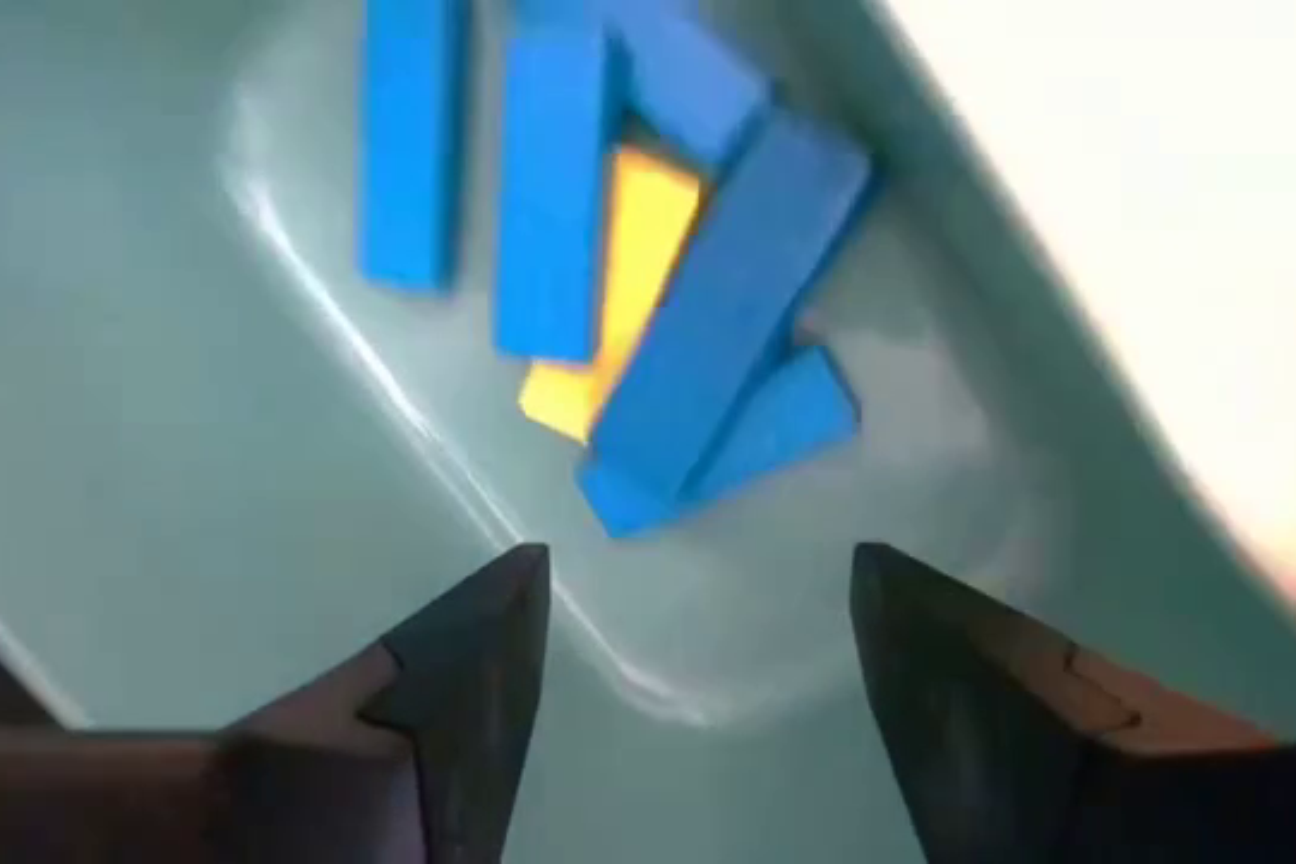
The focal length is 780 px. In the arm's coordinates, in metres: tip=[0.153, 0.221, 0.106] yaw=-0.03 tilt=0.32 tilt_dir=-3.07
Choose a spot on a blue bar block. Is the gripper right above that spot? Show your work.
Blue bar block: at (399, 123)
Going straight down, the gripper lands at: (791, 371)
Gap right in the image: about -0.102 m
Gap up in the image: about 0.057 m
Image right, in the arm's axes = (cos(yaw), sin(yaw)) = (cos(-0.03), sin(-0.03)) = (1.000, -0.030)
Image up, in the arm's axes = (-sin(yaw), cos(yaw)) = (0.030, 1.000)
Move = gap right * image right + gap up * image up = -0.102 * (1.000, -0.030) + 0.057 * (0.030, 1.000) = (-0.100, 0.060) m
New position = tip + move = (0.153, 0.221) + (-0.100, 0.060) = (0.053, 0.281) m
Distance to move = sqrt((-0.100)^2 + 0.060^2) = 0.117 m
Lined up (within 0.02 m)? 0.117 >= 0.02, so no
